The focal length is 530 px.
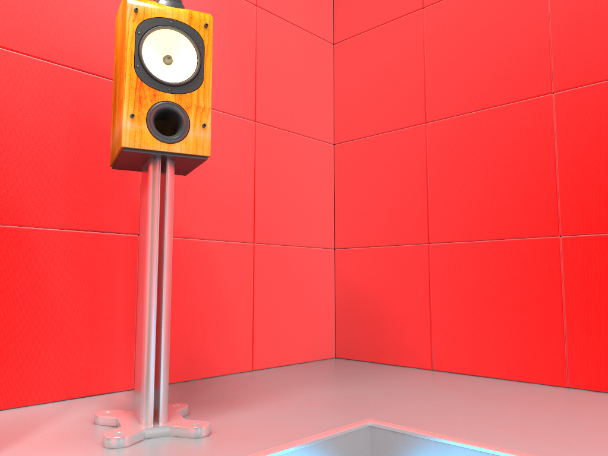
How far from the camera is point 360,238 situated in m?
2.37

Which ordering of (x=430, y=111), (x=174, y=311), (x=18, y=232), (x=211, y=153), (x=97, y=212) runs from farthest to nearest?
(x=430, y=111), (x=211, y=153), (x=174, y=311), (x=97, y=212), (x=18, y=232)

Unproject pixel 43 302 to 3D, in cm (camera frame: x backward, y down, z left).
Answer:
(-151, 21, 75)

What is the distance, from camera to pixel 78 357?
1.57 meters

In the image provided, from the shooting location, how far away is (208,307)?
193 centimetres

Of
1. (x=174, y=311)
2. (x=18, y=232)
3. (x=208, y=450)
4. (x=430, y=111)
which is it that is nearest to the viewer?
(x=208, y=450)

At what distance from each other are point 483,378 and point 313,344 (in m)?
0.73

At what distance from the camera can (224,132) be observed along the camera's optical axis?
6.69 feet

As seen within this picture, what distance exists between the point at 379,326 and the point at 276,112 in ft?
3.33

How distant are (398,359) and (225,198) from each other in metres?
0.97

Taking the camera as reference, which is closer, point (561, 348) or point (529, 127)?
point (561, 348)

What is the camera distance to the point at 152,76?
121 cm

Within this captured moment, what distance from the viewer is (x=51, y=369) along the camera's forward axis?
1518 millimetres

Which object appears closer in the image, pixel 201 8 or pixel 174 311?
pixel 174 311

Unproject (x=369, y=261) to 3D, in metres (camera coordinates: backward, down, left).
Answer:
(-2.32, 0.15, -0.29)

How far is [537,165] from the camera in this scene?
1.85 metres

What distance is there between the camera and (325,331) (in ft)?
7.80

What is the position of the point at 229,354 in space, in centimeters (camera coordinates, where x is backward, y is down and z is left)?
(-198, 48, 28)

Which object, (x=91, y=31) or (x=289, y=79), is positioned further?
(x=289, y=79)

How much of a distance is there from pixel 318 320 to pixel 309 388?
0.63 meters

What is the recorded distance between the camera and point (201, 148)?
4.10ft

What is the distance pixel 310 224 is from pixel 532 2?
1219 mm

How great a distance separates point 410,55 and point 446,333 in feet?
3.85
